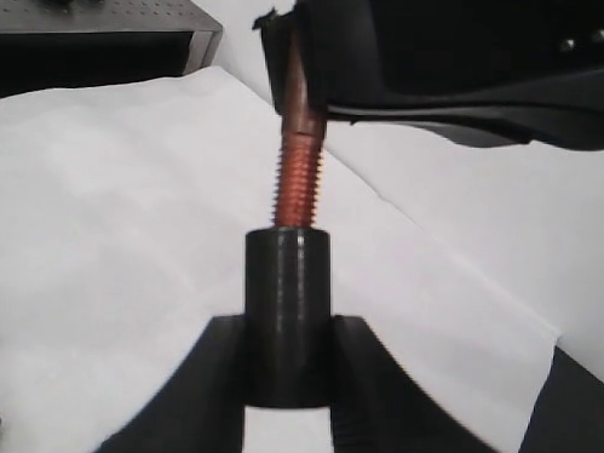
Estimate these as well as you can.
[INFO] the black sleeve near [287, 314] depth estimate: 4 in
[INFO] lens-to-copper bolt near [302, 141] distance: 5 in
[INFO] estimated 3D distance, the black sleeve near [287, 314] to the spot at pixel [472, 234]: 28 in
[INFO] depth at the spot at pixel [259, 218]: 26 in
[INFO] camera distance the spot at pixel [597, 399] minus the spot at pixel [270, 308]: 23 in
[INFO] the spot at pixel [331, 187] depth: 31 in
[INFO] the spot at pixel [472, 234] observed depth: 31 in
[INFO] Euclidean distance the spot at pixel [597, 399] to the copper bolt near [302, 141]: 27 in
